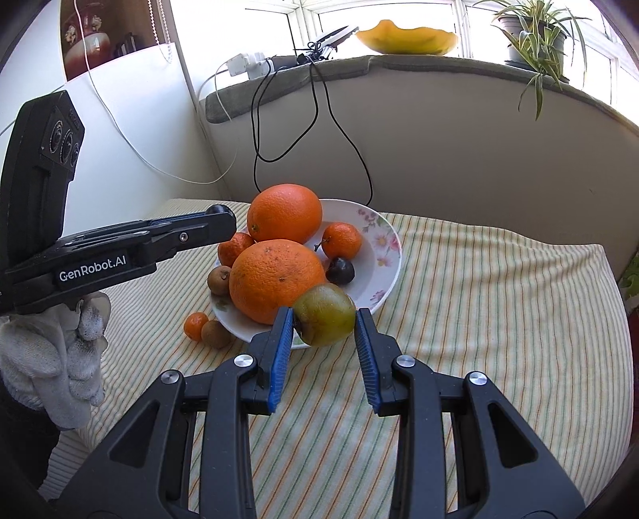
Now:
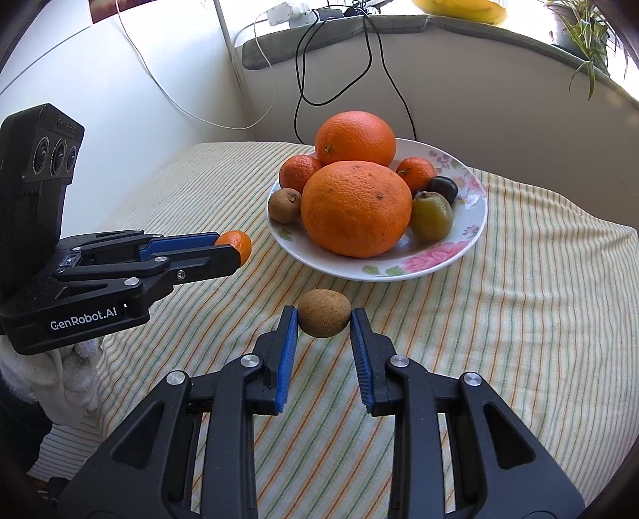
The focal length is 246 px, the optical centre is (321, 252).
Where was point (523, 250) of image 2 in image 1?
[450, 300]
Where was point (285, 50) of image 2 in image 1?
[242, 103]
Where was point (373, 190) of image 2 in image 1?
[277, 274]
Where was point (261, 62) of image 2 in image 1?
[222, 115]
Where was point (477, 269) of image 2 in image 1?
[394, 326]
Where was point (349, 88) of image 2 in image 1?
[302, 139]
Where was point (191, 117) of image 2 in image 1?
[161, 174]
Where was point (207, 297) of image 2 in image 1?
[171, 353]
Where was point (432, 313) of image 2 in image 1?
[342, 370]
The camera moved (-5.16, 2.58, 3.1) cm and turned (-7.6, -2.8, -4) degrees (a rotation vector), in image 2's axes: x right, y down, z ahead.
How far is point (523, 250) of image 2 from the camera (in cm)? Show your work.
Match in image 1: (450, 300)
Lens distortion: too large to triangulate
Depth ≈ 15.2 cm
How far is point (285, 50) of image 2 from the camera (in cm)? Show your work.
Match in image 1: (242, 103)
Lens distortion: too large to triangulate
Depth ≈ 37.1 cm
